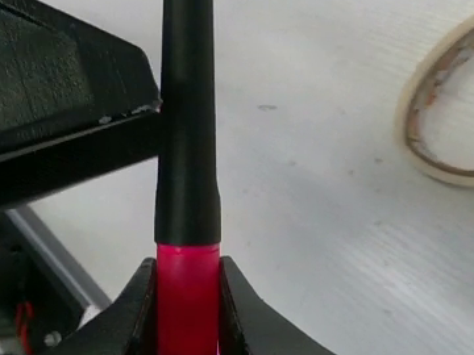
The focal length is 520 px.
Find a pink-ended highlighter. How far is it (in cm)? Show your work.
Pixel: (188, 195)
Edge pixels: (158, 159), (215, 159)
Size in pixels = 215 - 158 = 57 px
Real size ≈ 1.4 cm
Depth = focal length × real size / size in pixels = 520 × 1.4 / 57 = 12.8 cm
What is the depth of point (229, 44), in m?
0.33
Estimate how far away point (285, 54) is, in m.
0.31
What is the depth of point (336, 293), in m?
0.28
